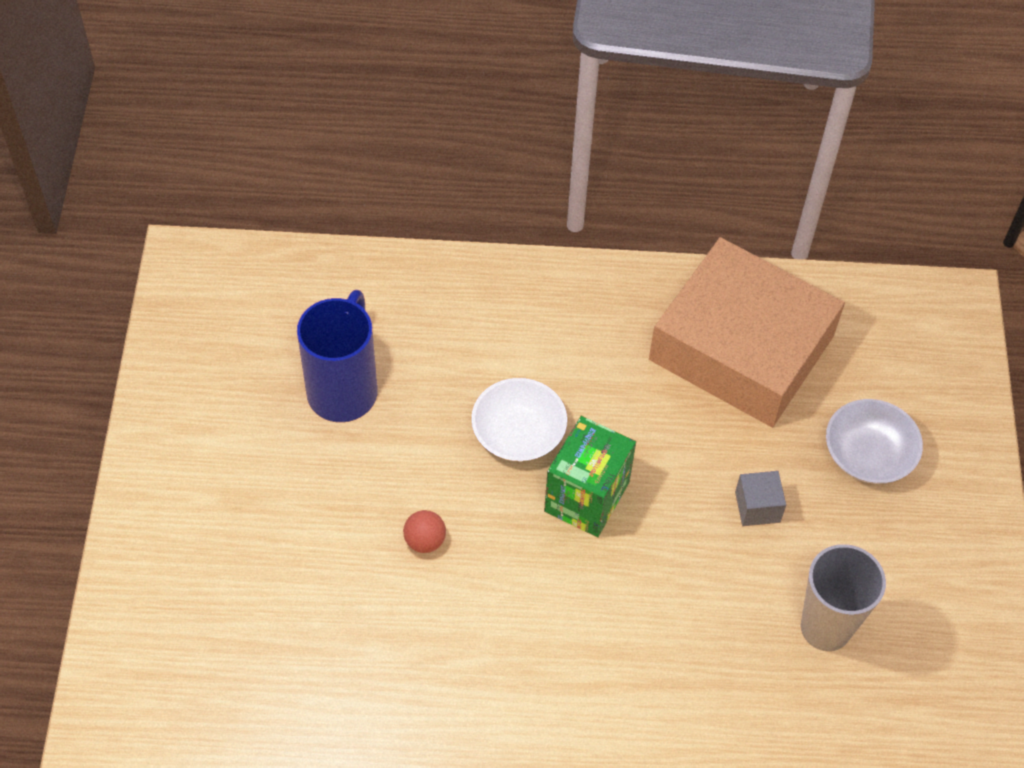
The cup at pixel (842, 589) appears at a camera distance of 1.56 metres.
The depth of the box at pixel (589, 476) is 1.56 metres.
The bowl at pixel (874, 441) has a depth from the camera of 1.68 metres.
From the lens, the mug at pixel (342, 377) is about 1.61 metres away.
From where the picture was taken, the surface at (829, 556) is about 1.51 metres away.
